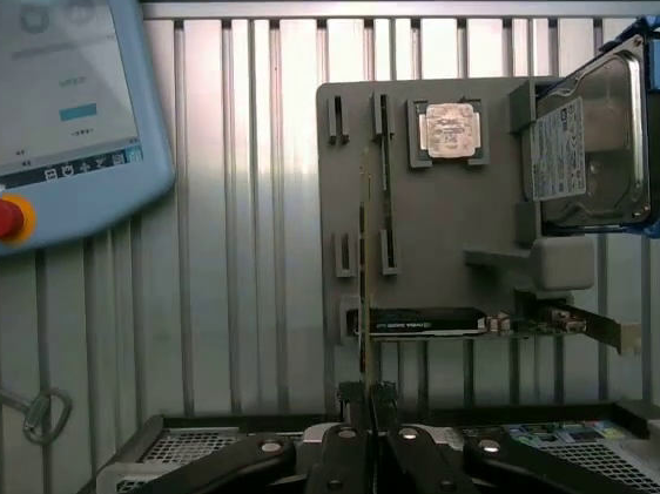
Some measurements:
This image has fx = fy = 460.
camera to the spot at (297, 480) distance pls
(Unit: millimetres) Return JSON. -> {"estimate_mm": 96}
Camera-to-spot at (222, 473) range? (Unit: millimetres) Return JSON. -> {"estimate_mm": 88}
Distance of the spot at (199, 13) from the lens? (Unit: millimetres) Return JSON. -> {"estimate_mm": 385}
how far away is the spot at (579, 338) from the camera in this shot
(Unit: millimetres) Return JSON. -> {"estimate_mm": 393}
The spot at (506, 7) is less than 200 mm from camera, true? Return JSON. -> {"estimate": false}
